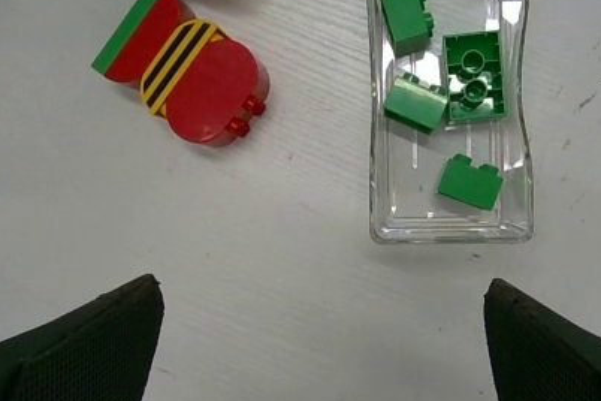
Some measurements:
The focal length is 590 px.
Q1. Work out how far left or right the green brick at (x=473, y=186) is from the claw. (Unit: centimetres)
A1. right by 7.5

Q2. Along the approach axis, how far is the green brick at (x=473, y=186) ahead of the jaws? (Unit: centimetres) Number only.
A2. 13.7

